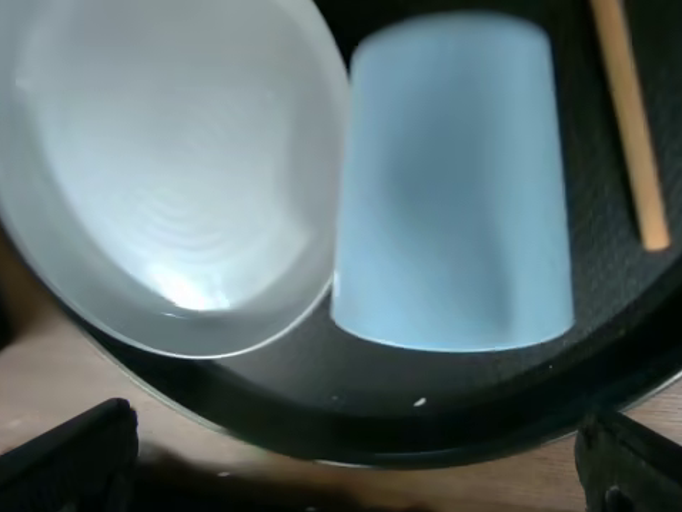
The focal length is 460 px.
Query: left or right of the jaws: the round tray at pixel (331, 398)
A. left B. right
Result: A.
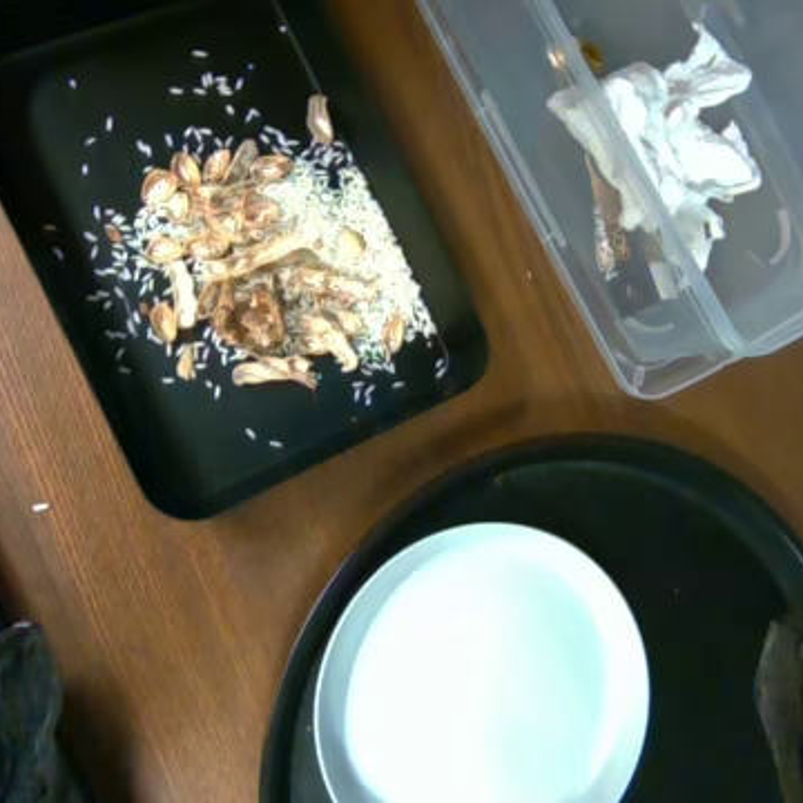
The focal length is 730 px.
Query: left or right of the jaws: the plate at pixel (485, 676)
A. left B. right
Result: B.
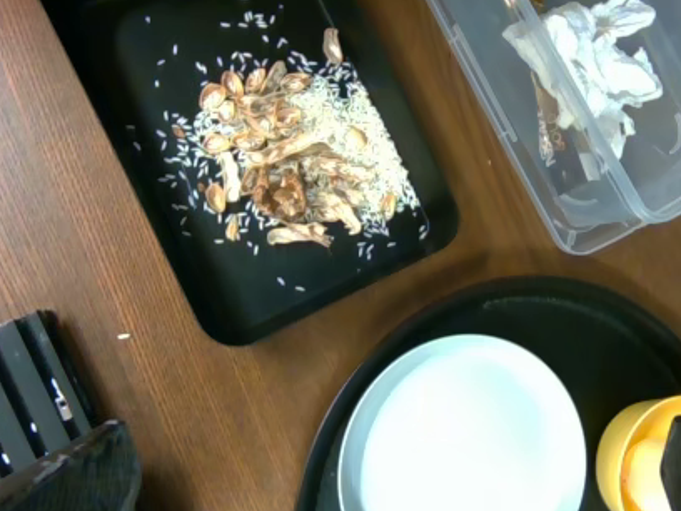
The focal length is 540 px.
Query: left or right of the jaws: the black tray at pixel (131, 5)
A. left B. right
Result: A.
